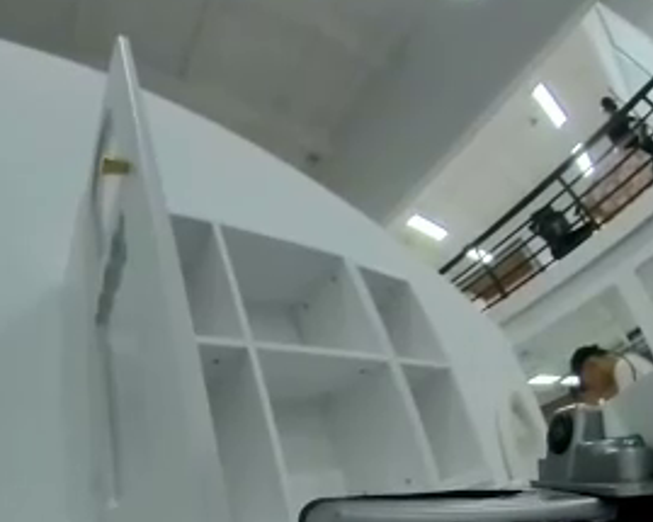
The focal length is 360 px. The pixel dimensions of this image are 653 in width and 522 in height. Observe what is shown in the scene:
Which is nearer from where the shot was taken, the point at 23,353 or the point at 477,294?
the point at 23,353

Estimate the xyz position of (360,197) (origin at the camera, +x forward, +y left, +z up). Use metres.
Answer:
(4.965, -0.422, 0.771)

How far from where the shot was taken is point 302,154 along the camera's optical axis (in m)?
5.111

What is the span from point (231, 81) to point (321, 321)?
385.5cm

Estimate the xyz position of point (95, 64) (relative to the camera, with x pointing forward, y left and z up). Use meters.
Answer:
(3.031, 1.896, 2.012)

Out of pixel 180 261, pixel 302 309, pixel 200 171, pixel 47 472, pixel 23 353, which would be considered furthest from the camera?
pixel 200 171

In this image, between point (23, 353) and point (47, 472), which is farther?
point (23, 353)

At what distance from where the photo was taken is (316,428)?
90.8 cm

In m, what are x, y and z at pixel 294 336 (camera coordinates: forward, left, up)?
(1.074, 0.084, -0.213)

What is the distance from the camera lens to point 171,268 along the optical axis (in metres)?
0.206

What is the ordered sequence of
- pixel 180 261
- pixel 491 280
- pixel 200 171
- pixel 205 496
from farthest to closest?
pixel 491 280 > pixel 200 171 > pixel 180 261 > pixel 205 496

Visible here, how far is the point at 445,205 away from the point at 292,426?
4846 mm

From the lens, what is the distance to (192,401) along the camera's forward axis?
0.506 feet

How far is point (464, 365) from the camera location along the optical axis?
180.5 centimetres

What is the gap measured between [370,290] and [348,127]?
4460 millimetres

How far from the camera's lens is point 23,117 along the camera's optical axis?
102.4cm

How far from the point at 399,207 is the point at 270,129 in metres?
1.742

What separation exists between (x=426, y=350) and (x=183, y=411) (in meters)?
1.068

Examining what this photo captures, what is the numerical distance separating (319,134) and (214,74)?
156.1 centimetres

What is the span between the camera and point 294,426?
0.864 m

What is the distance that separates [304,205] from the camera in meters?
1.750

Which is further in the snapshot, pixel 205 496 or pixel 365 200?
pixel 365 200

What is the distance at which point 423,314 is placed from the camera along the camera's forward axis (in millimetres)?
1184
